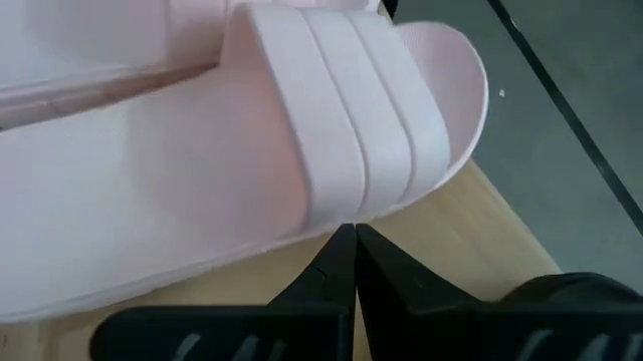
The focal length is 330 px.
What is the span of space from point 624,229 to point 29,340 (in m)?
1.88

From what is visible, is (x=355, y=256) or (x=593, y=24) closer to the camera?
(x=355, y=256)

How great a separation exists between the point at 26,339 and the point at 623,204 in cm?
193.3

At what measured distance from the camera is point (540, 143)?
1497 millimetres

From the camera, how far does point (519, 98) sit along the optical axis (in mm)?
1589

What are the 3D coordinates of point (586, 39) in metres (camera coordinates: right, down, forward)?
(1.475, -0.815, 1.850)

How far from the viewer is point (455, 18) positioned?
175.9cm

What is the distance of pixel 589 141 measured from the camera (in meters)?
1.54

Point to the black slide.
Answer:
(563, 294)

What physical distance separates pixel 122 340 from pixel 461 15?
2.11 m

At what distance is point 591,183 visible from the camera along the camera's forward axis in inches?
57.07

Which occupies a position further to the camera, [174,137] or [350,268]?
[174,137]

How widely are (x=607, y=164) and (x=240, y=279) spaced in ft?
6.03

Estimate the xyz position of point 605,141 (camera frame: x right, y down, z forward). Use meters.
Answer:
(1.350, -0.193, 1.575)

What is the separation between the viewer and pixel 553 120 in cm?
156.6

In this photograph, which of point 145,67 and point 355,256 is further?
point 145,67

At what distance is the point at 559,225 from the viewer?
4.403ft

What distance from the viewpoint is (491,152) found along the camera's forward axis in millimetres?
1436
